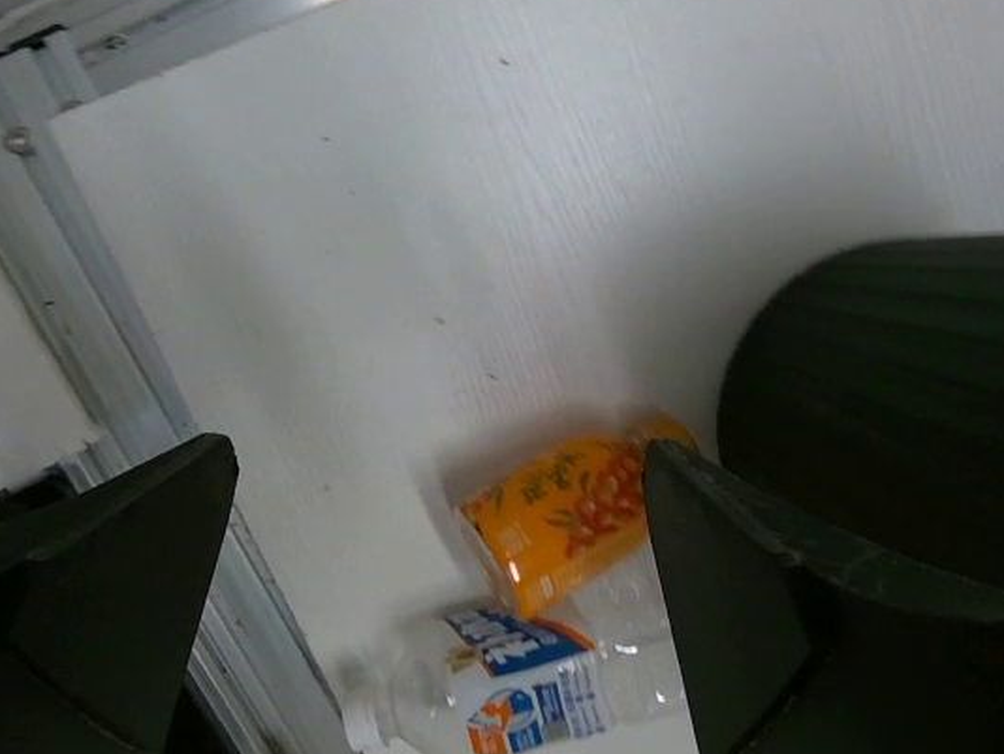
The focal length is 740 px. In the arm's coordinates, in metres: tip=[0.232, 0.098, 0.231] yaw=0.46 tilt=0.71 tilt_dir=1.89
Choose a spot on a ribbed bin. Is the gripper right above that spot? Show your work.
Ribbed bin: at (899, 392)
Where the gripper would land: (402, 322)
Gap right in the image: about 0.167 m
Gap up in the image: about -0.010 m
Image right, in the arm's axes = (cos(yaw), sin(yaw)) = (cos(0.46), sin(0.46)) = (0.896, 0.444)
Image up, in the arm's axes = (-sin(yaw), cos(yaw)) = (-0.444, 0.896)
Move = gap right * image right + gap up * image up = 0.167 * (0.896, 0.444) + (-0.010) * (-0.444, 0.896) = (0.154, 0.065) m
Target = tip + move = (0.232, 0.098) + (0.154, 0.065) = (0.386, 0.163) m
Distance to move = sqrt(0.154^2 + 0.065^2) = 0.167 m
Lined up (within 0.02 m)? 0.167 >= 0.02, so no
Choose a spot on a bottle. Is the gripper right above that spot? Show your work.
Bottle: at (489, 687)
Where the gripper would land: (402, 322)
Gap right in the image: about 0.036 m
Gap up in the image: about -0.166 m
Image right, in the arm's axes = (cos(yaw), sin(yaw)) = (cos(0.46), sin(0.46)) = (0.896, 0.444)
Image up, in the arm's axes = (-sin(yaw), cos(yaw)) = (-0.444, 0.896)
Move = gap right * image right + gap up * image up = 0.036 * (0.896, 0.444) + (-0.166) * (-0.444, 0.896) = (0.106, -0.133) m
Target = tip + move = (0.232, 0.098) + (0.106, -0.133) = (0.338, -0.035) m
Distance to move = sqrt(0.106^2 + (-0.133)^2) = 0.170 m
Lined up (within 0.02 m)? 0.170 >= 0.02, so no
